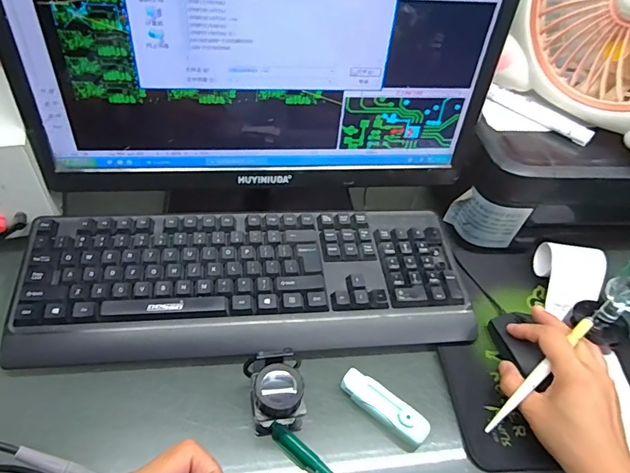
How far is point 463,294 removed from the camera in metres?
0.450

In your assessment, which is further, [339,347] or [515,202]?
[515,202]

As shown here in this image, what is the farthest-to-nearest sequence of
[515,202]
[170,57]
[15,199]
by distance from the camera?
[515,202]
[15,199]
[170,57]

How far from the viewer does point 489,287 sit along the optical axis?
49.4 centimetres

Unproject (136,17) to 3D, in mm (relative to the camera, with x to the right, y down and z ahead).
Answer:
(-146, -177, 364)

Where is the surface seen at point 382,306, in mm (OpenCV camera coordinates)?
(65, 70, 430)

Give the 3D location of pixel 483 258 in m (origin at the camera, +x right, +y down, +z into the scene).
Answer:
(0.198, 0.028, 0.528)

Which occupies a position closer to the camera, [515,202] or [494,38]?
[494,38]

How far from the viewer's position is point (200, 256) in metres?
0.429

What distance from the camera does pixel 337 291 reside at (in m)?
0.427

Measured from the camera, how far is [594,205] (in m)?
0.505

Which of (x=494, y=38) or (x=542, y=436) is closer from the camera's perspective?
(x=542, y=436)

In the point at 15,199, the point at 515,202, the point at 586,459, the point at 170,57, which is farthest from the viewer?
the point at 515,202

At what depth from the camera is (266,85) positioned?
16.42 inches

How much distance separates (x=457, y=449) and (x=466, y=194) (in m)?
0.272

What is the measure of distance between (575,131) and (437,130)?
147mm

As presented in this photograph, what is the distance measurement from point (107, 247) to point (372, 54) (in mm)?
311

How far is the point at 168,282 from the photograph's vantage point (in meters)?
0.406

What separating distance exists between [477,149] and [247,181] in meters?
0.247

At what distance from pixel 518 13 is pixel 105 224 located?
19.26 inches

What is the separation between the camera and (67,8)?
354mm

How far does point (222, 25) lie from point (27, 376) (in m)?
0.347

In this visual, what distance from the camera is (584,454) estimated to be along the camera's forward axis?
0.329 m
